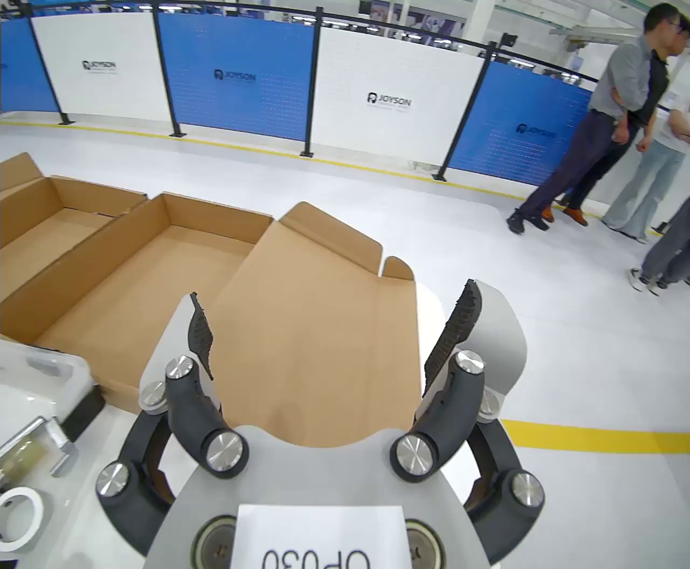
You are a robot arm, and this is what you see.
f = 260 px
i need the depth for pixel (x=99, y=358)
29.6 centimeters
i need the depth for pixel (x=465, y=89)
222.2 centimeters
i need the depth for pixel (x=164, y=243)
45.6 centimeters
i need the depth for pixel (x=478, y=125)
238.7 centimeters
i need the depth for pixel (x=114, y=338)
31.7 centimeters
